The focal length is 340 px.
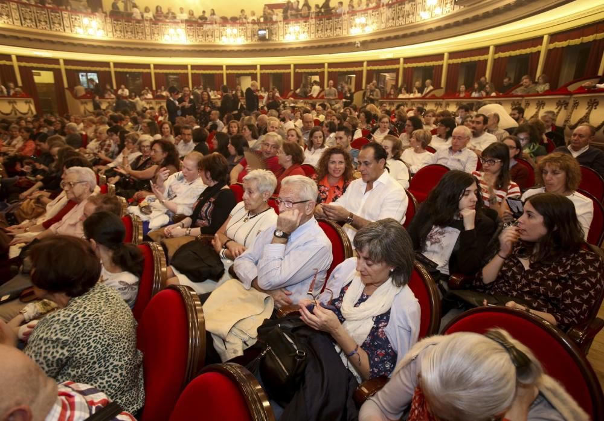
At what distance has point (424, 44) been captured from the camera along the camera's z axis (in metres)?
13.9

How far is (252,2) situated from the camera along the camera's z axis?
810 inches

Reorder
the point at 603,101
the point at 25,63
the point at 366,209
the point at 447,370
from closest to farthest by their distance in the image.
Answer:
1. the point at 447,370
2. the point at 366,209
3. the point at 603,101
4. the point at 25,63

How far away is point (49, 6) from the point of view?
1502cm

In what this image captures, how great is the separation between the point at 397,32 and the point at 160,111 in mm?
9597

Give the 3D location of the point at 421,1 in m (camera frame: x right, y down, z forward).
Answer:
(4.30, -7.50, 12.28)

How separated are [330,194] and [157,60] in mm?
19954

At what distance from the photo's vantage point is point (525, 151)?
14.4 ft

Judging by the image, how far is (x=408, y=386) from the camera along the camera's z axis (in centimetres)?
114

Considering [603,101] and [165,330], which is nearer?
[165,330]

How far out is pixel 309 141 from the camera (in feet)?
16.6

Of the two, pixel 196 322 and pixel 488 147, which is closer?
pixel 196 322

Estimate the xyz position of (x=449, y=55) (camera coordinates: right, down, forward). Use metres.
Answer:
(5.76, -6.03, 13.34)

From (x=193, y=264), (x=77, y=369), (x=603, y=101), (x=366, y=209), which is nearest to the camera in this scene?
(x=77, y=369)

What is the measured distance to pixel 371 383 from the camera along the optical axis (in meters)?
1.32

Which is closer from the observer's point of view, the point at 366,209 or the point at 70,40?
the point at 366,209

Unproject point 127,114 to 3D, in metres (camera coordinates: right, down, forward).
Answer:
(-5.54, -3.04, 10.84)

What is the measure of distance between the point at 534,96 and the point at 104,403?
9.05 meters

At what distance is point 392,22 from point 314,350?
15.4m

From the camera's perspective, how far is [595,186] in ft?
10.9

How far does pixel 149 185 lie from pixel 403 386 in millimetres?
4025

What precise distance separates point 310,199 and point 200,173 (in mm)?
1622

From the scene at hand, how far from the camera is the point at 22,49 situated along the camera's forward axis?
15.4m
